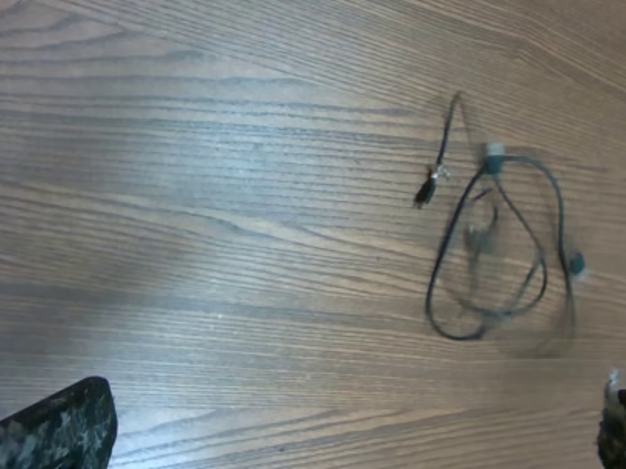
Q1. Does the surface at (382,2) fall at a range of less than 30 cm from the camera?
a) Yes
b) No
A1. b

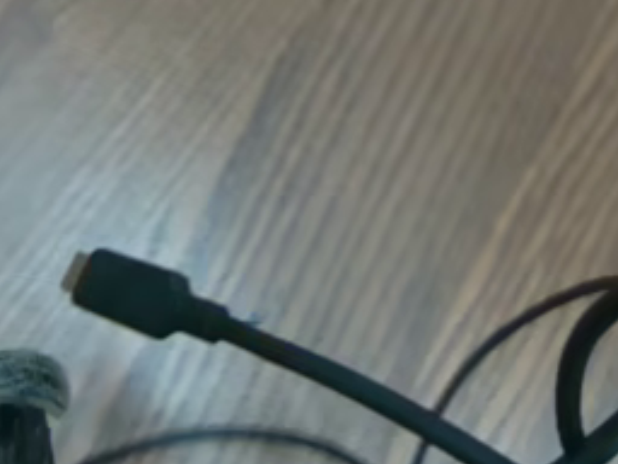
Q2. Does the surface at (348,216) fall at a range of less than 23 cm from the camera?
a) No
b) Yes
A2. a

